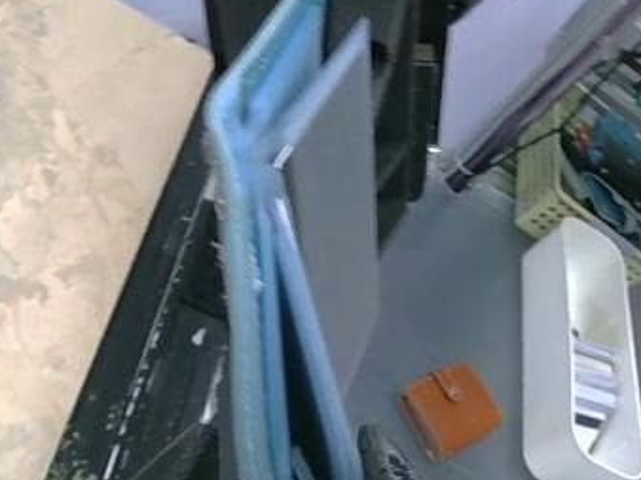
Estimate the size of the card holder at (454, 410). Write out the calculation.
True span ≈ 8.3 cm
Edges: (428, 373), (471, 444)
Apparent span = √((471 − 428)² + (444 − 373)²) = 83 px
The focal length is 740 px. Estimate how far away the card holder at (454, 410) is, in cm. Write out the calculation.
Depth = focal length × true span / apparent span = 740 × 8.3 / 83 = 74.0 cm
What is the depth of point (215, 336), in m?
0.665
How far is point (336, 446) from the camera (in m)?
0.124
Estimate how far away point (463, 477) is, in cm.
73.0
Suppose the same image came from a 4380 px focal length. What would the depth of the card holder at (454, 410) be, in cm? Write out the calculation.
Depth = focal length × true span / apparent span = 4380 × 8.3 / 83 = 438.0 cm
